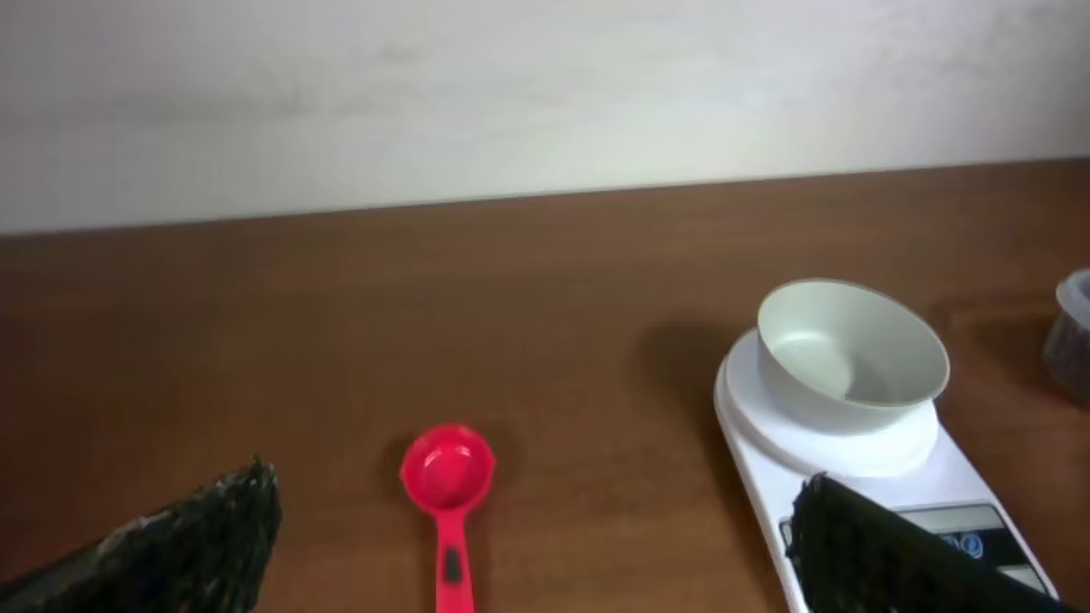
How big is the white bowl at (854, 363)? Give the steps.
True span ≈ 12.1 cm
Edge pixels: (758, 356), (946, 356)
Apparent span = 946 − 758 = 188 px
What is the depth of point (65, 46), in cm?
50.7
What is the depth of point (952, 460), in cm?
37.0
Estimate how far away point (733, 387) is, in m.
0.398
